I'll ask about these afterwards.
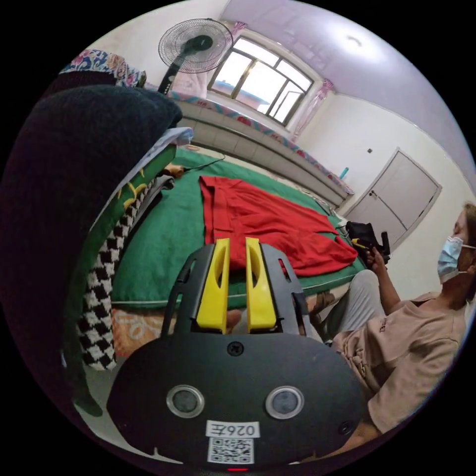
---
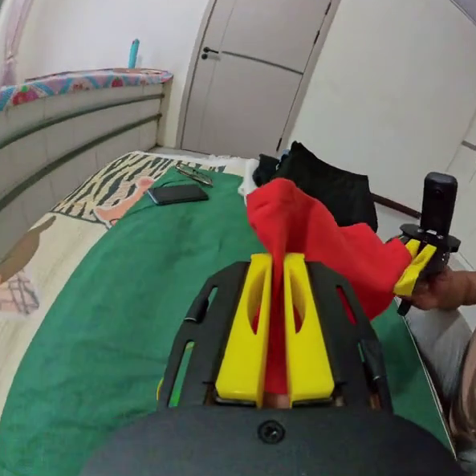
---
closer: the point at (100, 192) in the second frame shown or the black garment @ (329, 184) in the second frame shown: point at (100, 192) in the second frame shown
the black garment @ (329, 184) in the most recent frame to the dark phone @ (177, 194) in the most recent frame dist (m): 0.468
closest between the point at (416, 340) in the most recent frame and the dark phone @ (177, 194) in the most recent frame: point at (416, 340) in the most recent frame
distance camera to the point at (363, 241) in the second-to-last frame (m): 0.734
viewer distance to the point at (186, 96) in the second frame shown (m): 1.910
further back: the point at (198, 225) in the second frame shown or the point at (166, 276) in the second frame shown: point at (198, 225) in the second frame shown
